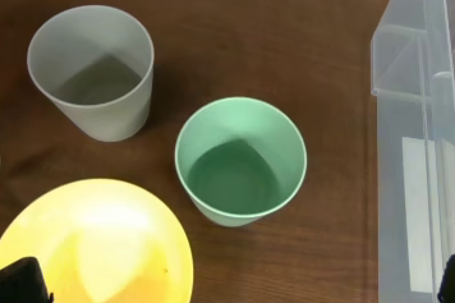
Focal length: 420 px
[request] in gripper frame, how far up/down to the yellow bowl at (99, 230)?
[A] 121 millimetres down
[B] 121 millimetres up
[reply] [A] 121 millimetres down
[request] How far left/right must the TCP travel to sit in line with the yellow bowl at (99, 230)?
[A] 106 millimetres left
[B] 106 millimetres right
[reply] [A] 106 millimetres left
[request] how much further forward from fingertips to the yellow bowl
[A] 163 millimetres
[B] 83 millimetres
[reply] [A] 163 millimetres
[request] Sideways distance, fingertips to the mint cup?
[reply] 6 millimetres left
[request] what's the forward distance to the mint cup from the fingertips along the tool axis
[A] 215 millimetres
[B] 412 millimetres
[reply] [A] 215 millimetres
